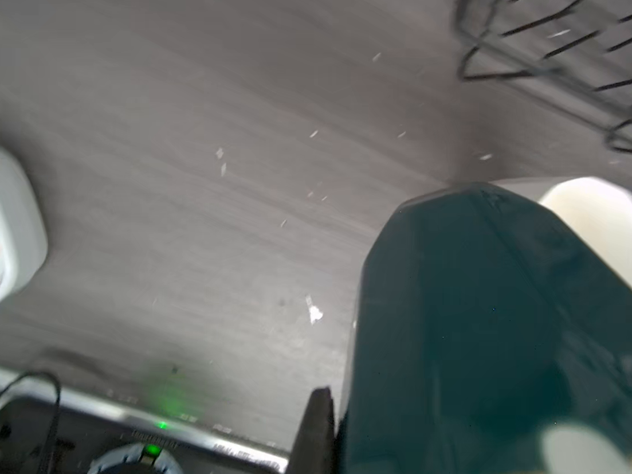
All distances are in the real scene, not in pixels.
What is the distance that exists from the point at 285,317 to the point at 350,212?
0.090 m

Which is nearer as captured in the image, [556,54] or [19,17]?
[19,17]

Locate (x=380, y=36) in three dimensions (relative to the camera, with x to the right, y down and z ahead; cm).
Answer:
(4.9, -14.2, 27.5)

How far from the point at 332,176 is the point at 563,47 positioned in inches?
8.32

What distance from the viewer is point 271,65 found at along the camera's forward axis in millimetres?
272

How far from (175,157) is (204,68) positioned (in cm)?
6.3

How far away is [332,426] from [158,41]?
27.0cm

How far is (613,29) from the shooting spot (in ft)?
0.940

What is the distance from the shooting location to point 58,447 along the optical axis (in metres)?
0.289

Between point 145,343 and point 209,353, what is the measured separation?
0.045 m

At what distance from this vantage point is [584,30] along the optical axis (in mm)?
284

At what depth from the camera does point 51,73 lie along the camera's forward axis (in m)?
0.261

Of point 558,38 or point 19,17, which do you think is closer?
point 19,17

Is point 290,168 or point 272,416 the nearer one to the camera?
point 290,168

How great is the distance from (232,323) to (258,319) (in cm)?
1.9

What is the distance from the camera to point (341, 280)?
0.993 ft

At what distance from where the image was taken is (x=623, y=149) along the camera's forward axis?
304 millimetres

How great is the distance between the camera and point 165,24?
10.31 inches

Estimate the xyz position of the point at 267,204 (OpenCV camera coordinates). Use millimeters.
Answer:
(-34, -24, 288)

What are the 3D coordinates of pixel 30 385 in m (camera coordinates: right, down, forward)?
(-0.194, 0.093, 0.292)

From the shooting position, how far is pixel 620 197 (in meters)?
0.196
